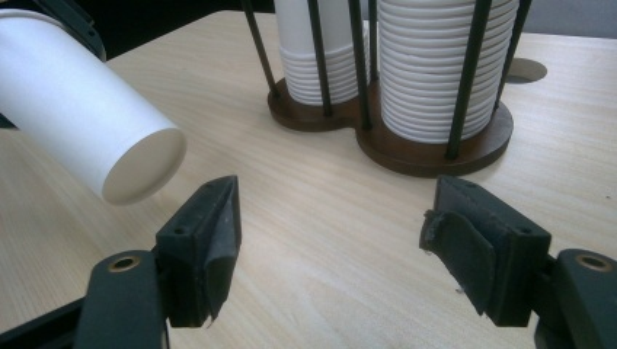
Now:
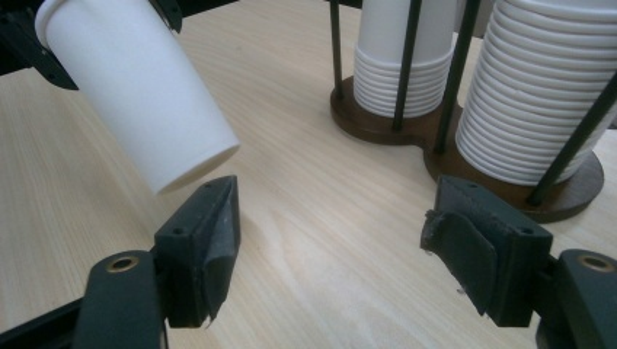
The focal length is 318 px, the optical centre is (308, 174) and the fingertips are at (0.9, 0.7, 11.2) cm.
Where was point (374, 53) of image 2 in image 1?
[294, 48]
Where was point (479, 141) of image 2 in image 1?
[397, 111]
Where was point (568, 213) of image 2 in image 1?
[485, 161]
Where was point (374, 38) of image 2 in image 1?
[291, 35]
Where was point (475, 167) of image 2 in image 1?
[399, 135]
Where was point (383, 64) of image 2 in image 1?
[302, 57]
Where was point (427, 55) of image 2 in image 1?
[338, 43]
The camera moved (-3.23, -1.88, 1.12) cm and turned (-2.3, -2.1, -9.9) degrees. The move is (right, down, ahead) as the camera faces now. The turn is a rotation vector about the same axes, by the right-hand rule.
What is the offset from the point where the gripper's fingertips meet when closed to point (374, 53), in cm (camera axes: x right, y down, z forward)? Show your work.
Same point in image 1: (294, 48)
Lens distortion: small
Corrected for the turn = (294, 48) rotated by (2.3, 2.1, 9.9) degrees = (329, 33)
Parallax in x = 329 - 374 = -45 px
Pixels from centre = 329 - 308 = 21 px
Depth = (focal length * move right - pixels from centre * move ahead) / parallax = (318 * (-3.23) - 21 * 1.12) / (-45) = (-1027.14 - 23.52) / (-45) = -1050.66 / (-45) = 23.3 cm
Right of the camera = (x - centre x) * depth / focal length = (374 - 308) * 23.3 / 318 = 4.8 cm
Down from the camera = (y - centre y) * depth / focal length = (53 - 174) * 23.3 / 318 = -8.9 cm
Offset = (right, down, depth) - fingertips = (4.8, -8.9, 23.3) - (0.9, 0.7, 11.2) = (3.9, -9.6, 12.1) cm
Between the fingers? no
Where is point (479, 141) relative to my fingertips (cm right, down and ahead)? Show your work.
Same point in image 1: (397, 111)
Lens distortion: small
Corrected for the turn = (397, 111) rotated by (2.3, 2.1, 9.9) degrees = (421, 115)
Parallax in x = 421 - 479 = -58 px
Pixels from centre = 421 - 308 = 113 px
Depth = (focal length * move right - pixels from centre * move ahead) / parallax = (318 * (-3.23) - 113 * 1.12) / (-58) = (-1027.14 - 126.56) / (-58) = -1153.7 / (-58) = 19.9 cm
Right of the camera = (x - centre x) * depth / focal length = (479 - 308) * 19.9 / 318 = 10.7 cm
Down from the camera = (y - centre y) * depth / focal length = (141 - 174) * 19.9 / 318 = -2.1 cm
Offset = (right, down, depth) - fingertips = (10.7, -2.1, 19.9) - (0.9, 0.7, 11.2) = (9.8, -2.8, 8.7) cm
Between the fingers? no
